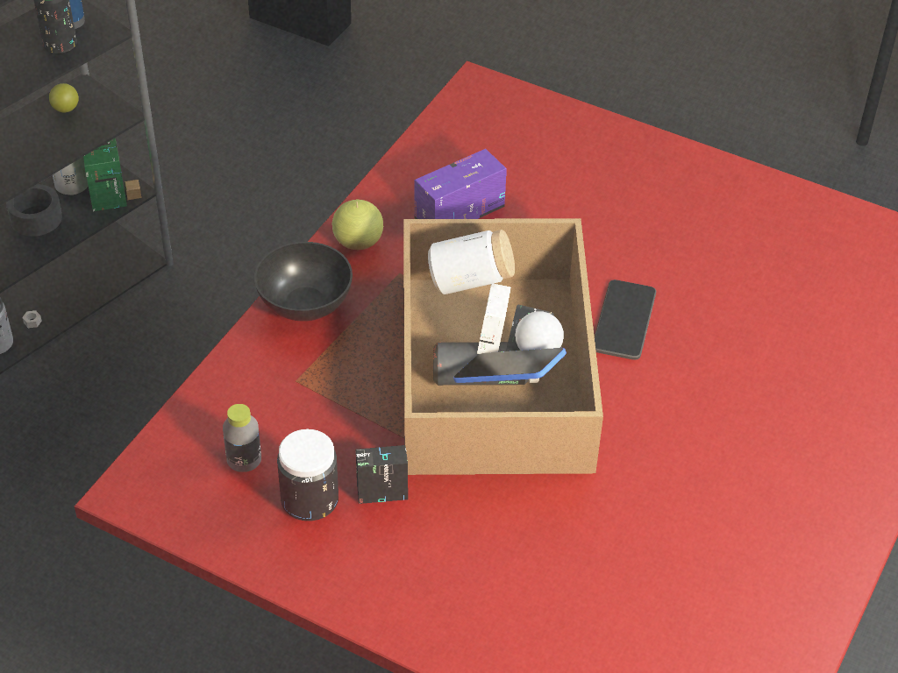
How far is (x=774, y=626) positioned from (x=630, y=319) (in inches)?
21.49

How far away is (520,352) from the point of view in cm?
226.8

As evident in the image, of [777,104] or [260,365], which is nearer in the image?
[260,365]

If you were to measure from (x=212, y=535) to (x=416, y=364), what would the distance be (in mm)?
402

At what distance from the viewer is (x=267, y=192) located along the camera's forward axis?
3743mm

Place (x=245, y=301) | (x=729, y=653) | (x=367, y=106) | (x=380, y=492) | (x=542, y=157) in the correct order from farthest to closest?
(x=367, y=106) → (x=245, y=301) → (x=542, y=157) → (x=380, y=492) → (x=729, y=653)

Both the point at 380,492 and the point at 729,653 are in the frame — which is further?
the point at 380,492

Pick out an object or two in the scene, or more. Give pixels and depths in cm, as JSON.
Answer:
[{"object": "ball", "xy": [538, 331], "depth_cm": 226.7}, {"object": "bottle", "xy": [241, 439], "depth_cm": 220.7}]

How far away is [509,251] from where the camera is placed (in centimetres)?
234.9

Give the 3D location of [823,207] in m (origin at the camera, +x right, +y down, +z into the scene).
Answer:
(0.595, -0.206, 2.640)

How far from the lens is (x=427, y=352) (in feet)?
7.895

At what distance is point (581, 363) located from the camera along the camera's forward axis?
234.9 cm

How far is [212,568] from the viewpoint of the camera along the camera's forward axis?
7.048ft

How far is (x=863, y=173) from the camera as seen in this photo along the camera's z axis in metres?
3.821

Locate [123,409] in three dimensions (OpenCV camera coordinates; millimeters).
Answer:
(-648, 146, 3300)

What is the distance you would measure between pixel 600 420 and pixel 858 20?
2390mm

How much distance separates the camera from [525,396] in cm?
235.2

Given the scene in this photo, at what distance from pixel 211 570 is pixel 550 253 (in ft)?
2.315
